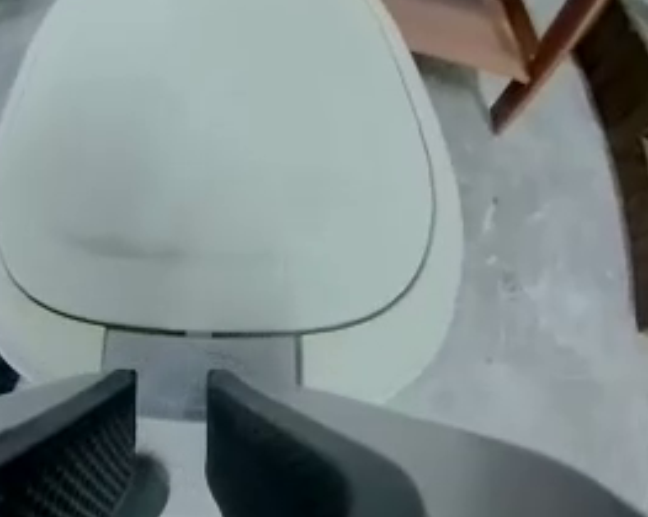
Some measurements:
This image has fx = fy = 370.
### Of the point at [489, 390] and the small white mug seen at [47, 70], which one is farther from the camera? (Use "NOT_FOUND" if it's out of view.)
NOT_FOUND

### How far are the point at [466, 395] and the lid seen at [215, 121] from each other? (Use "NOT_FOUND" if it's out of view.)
about 548 mm

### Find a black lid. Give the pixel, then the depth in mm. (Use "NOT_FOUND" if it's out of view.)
NOT_FOUND

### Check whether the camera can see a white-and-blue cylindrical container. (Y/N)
N

